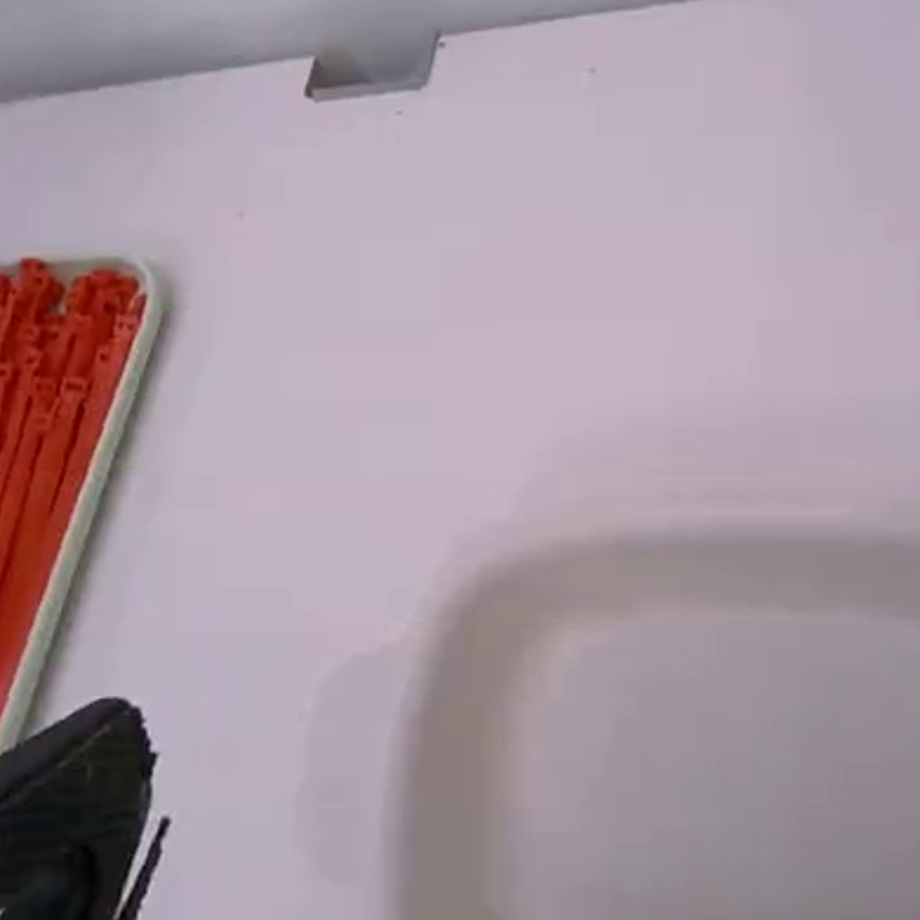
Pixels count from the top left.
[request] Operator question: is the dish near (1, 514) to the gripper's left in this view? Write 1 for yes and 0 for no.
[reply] 1
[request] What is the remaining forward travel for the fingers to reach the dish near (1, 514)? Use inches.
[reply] Approximately 9.1 inches.
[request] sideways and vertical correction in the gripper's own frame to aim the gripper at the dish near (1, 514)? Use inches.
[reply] 8.9 inches to the left, 4.8 inches down.
